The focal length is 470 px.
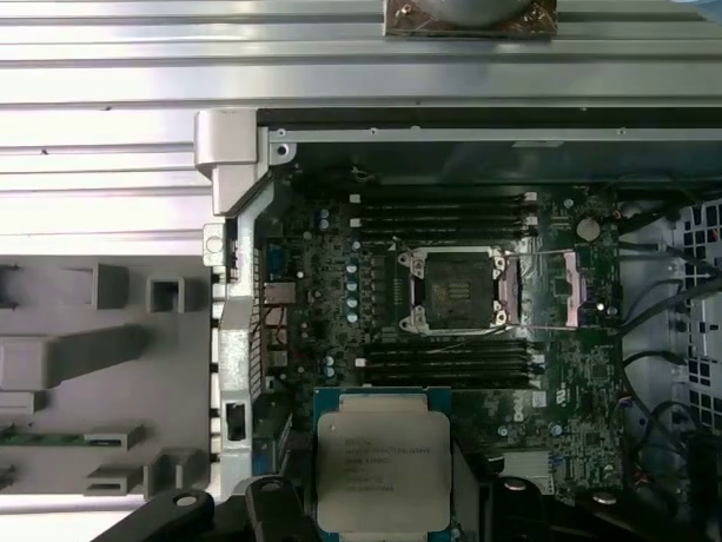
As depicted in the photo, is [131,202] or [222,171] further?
[131,202]

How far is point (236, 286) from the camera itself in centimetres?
26.3

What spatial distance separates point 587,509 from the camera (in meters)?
0.104

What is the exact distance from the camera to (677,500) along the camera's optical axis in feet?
1.321

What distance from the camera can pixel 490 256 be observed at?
15.90 inches

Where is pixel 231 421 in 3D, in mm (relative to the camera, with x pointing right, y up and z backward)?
(-69, -80, -246)

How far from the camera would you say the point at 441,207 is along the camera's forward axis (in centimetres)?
40.4

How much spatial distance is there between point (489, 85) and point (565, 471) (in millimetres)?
352

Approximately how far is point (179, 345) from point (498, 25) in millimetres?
410

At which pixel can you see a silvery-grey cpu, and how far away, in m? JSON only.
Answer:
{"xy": [383, 469], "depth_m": 0.148}

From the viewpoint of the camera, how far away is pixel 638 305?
16.39 inches

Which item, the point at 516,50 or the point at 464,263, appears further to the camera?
the point at 516,50

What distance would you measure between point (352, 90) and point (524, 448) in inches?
13.86

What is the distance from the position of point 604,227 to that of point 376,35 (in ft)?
0.885

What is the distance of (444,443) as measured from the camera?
0.491 ft

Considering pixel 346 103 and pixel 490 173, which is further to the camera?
pixel 346 103

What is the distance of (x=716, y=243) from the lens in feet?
1.254

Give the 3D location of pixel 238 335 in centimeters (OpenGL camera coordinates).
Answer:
(-6.5, -3.4, -24.6)
